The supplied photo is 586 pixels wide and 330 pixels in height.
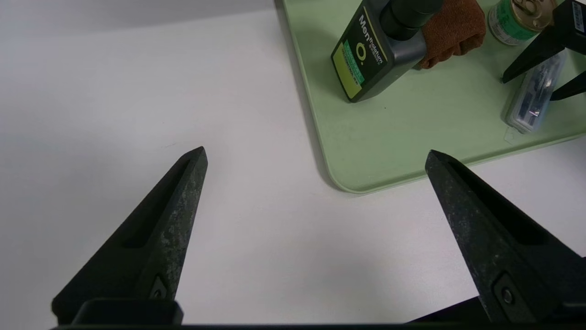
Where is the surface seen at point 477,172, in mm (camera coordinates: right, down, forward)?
(217, 7, 344)

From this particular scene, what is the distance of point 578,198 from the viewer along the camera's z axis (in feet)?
1.188

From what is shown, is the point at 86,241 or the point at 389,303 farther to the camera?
the point at 389,303

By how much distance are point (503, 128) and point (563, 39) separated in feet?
0.349

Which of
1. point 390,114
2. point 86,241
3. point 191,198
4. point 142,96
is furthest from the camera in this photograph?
point 390,114

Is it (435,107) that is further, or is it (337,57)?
(435,107)

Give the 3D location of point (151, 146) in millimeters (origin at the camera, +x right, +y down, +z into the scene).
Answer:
(-139, -20, 290)

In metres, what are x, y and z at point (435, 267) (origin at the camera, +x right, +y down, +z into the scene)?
(0.156, 0.109, 0.320)

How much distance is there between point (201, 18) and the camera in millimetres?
319

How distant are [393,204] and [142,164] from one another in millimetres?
263

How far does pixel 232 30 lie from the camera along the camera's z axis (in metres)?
0.322

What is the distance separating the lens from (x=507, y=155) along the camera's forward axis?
1.132ft

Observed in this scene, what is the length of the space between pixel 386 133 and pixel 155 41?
0.877 ft

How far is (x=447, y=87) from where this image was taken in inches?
13.92

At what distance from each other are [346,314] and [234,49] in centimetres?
30.1

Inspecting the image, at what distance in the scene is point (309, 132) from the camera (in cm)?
31.9

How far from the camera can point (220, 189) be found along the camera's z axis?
0.968 ft

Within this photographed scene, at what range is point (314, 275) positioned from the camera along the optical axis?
0.977 ft

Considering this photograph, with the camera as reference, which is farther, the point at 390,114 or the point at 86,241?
the point at 390,114

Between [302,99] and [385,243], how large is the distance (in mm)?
179

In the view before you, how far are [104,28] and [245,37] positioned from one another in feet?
0.470

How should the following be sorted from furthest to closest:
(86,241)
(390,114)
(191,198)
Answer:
(390,114) > (86,241) > (191,198)

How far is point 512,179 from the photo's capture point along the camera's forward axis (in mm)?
351
